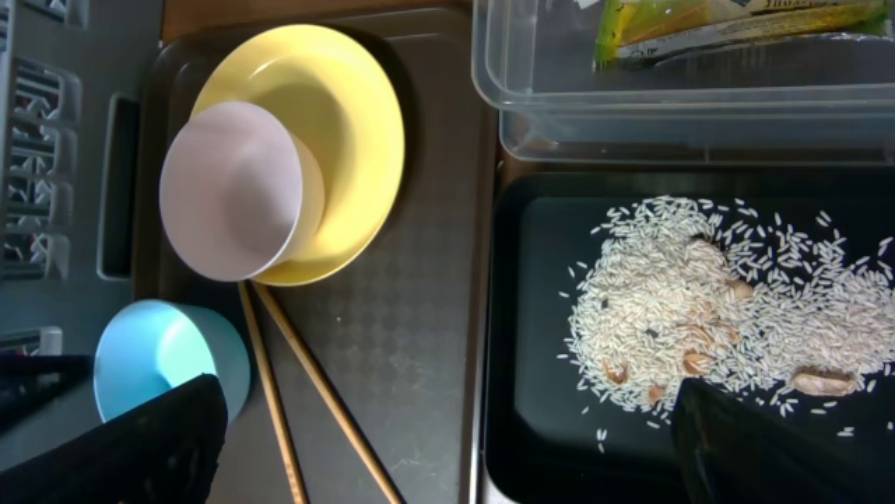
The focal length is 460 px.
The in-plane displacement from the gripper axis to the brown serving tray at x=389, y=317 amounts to 39 millimetres left and 104 millimetres down.
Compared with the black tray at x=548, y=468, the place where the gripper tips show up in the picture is higher.
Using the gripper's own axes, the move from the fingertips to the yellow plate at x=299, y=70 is 109 millimetres left, 53 millimetres up and 288 millimetres forward.
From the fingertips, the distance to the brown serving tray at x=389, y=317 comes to 227 millimetres.
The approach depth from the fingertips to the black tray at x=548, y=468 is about 129 millimetres.
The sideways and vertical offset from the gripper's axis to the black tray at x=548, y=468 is 65 millimetres right and 170 millimetres down.
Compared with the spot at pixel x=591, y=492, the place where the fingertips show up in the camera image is higher.
